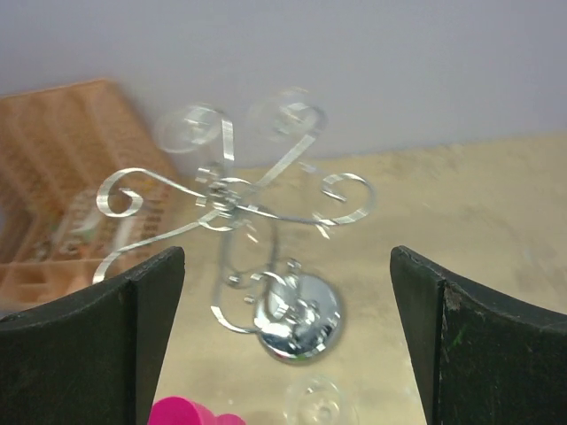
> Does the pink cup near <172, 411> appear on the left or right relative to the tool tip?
left
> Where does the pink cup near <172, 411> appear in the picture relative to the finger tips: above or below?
below
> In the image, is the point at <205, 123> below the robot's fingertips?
no
